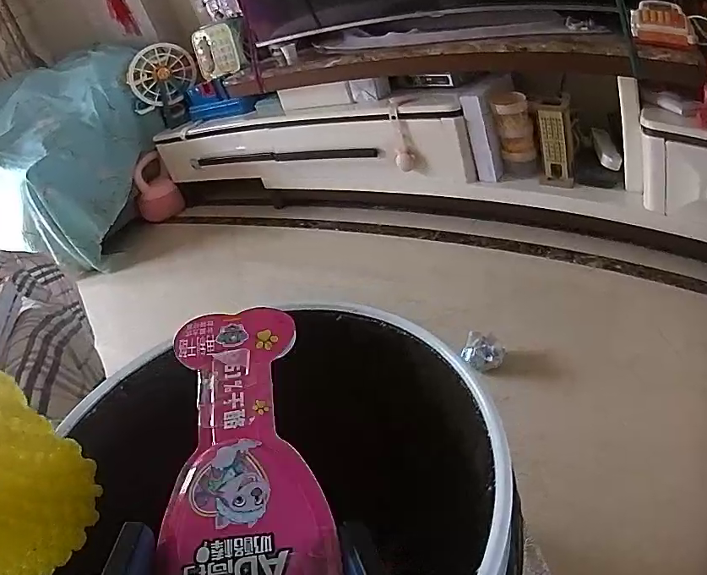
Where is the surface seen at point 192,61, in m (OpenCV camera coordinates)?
(-0.526, -0.842, 1.701)

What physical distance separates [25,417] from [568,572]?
25.16 inches

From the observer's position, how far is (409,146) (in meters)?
1.26

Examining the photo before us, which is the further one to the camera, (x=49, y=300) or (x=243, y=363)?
(x=49, y=300)

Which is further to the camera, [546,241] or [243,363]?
[546,241]

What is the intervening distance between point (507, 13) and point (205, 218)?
3.970 feet

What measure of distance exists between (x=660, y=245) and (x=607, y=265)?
15.1cm

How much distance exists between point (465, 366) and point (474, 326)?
82.7 cm

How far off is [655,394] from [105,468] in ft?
2.67

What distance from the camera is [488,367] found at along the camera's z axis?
2.881ft

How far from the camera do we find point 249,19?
1436 millimetres

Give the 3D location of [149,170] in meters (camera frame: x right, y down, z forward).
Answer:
(-0.727, -0.461, 1.807)

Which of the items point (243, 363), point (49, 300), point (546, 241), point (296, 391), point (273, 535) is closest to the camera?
point (273, 535)

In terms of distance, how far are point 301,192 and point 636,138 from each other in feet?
3.20

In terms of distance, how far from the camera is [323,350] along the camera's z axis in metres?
0.24

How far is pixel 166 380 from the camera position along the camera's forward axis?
0.777ft

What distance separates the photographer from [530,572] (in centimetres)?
39.4

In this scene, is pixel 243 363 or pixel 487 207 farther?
pixel 487 207

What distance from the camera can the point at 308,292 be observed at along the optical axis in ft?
4.05

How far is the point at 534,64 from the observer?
0.99m

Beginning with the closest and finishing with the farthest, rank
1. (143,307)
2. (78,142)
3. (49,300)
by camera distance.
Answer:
(49,300), (143,307), (78,142)

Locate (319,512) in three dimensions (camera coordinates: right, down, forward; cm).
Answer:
(-0.6, 4.9, 10.7)

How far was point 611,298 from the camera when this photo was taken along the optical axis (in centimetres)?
95.5
